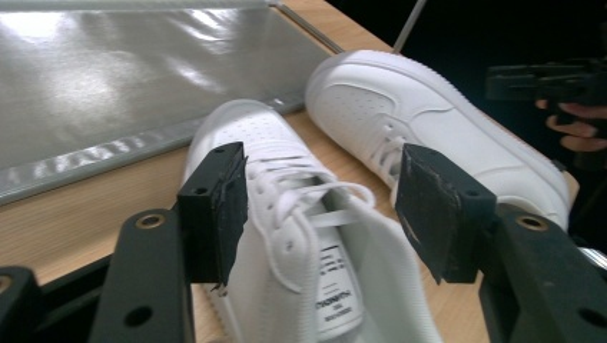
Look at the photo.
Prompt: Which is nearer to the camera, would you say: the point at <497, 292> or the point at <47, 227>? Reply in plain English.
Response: The point at <497, 292>.

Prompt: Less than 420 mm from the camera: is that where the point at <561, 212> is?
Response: Yes

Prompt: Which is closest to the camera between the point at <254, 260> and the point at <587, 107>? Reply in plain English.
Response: It's the point at <254, 260>.

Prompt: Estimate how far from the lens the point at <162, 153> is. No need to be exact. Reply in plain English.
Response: About 269 mm.

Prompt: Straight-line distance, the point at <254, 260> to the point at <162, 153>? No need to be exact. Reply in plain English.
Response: Just about 166 mm.

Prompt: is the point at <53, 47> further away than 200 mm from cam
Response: Yes

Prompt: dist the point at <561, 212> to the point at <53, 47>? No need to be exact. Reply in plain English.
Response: About 496 mm, straight-line.

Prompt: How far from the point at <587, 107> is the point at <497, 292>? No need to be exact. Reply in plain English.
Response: Best guess: 334 mm.

